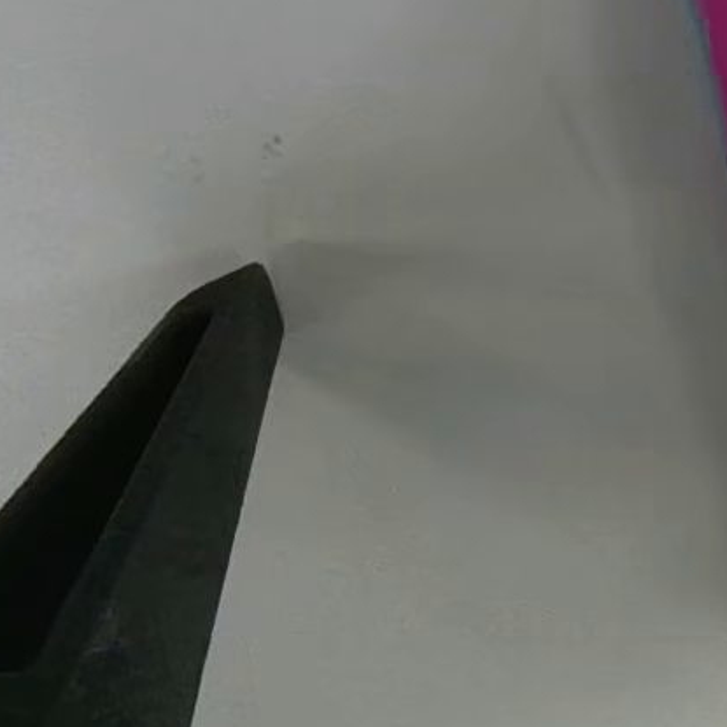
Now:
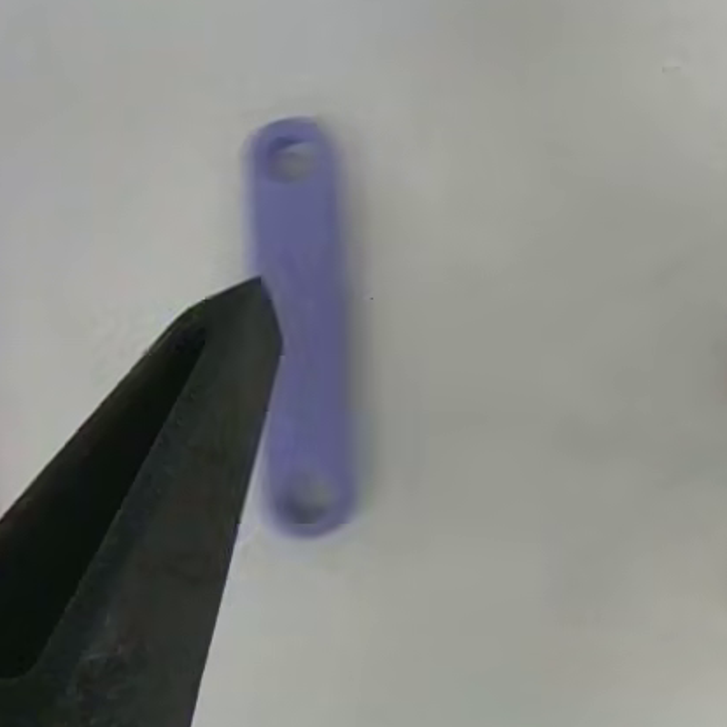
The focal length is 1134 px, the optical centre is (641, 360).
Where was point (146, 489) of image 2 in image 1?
on the gripper
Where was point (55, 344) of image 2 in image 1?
out of view
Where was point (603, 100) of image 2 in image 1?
out of view
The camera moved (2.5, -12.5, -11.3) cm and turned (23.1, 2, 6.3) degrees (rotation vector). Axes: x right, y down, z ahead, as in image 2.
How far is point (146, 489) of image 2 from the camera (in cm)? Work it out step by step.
In image 1: it moves with the camera, so can't triangulate
Estimated depth ≈ 8.8 cm
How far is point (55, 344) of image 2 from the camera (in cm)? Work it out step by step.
In image 1: out of view, so can't triangulate
Estimated depth ≈ 24.2 cm
